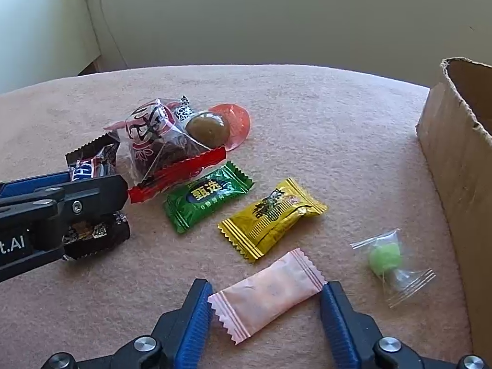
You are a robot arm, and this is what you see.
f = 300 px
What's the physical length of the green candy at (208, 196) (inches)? About 1.8 in.
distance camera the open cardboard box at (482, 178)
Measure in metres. 0.095 m or so.
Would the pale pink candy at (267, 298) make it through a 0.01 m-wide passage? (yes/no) no
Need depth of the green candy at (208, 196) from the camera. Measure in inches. About 5.8 in.
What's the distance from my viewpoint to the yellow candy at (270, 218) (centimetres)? It's about 13.5 cm away.
